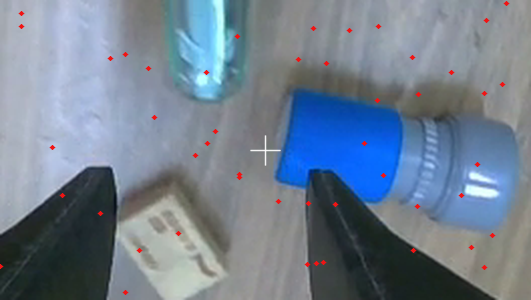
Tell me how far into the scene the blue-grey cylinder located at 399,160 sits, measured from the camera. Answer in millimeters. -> 213 mm
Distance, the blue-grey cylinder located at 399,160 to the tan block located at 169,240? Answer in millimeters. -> 72 mm
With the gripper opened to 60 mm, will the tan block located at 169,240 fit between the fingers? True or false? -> true
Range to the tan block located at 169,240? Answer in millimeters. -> 234 mm
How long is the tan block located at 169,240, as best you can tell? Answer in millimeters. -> 36 mm
